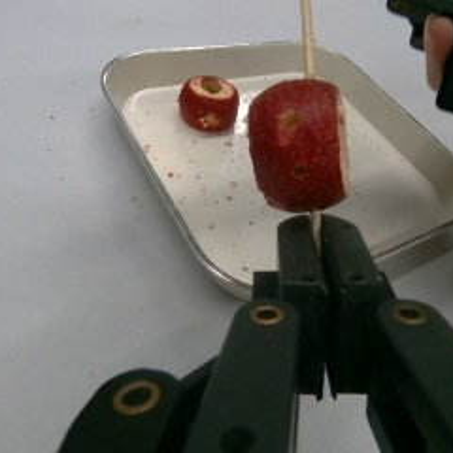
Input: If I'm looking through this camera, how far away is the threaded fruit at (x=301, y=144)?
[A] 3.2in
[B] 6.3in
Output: A
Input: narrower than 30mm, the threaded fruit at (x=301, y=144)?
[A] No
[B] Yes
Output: B
